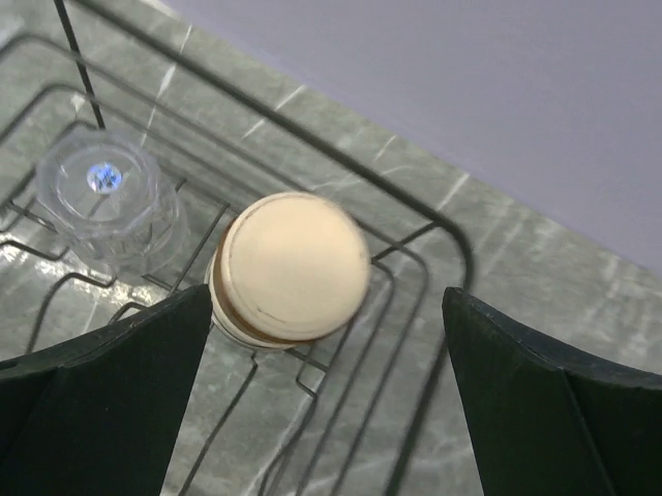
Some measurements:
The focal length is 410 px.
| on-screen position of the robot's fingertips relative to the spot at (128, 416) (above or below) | Above |
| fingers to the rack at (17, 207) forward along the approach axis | 9.1 cm |
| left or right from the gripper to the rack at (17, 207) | Left |
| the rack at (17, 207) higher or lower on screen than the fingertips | Higher |
